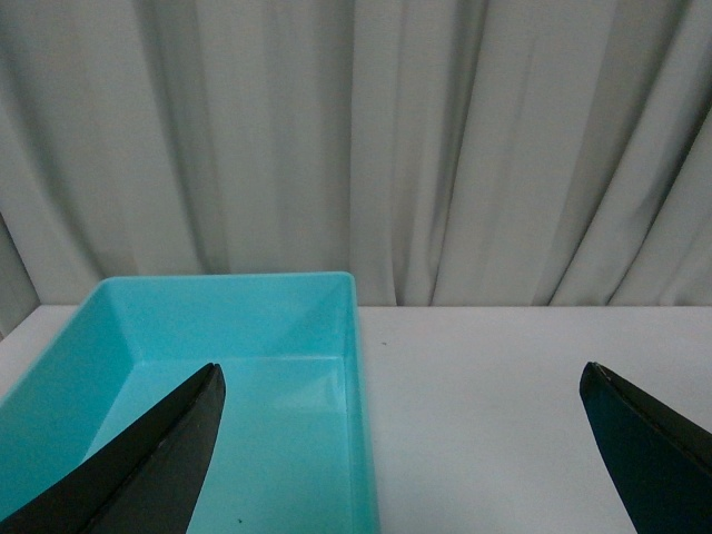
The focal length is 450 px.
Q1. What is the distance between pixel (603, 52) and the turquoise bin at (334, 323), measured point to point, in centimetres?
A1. About 35.5 cm, straight-line.

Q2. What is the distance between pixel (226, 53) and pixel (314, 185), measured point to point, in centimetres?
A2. About 14.9 cm, straight-line.

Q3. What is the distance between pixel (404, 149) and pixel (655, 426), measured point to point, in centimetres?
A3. About 40.0 cm, straight-line.

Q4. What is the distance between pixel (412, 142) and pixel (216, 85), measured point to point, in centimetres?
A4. About 19.4 cm, straight-line.

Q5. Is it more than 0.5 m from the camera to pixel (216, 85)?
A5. no

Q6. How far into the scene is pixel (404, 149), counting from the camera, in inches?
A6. Around 17.7 in.

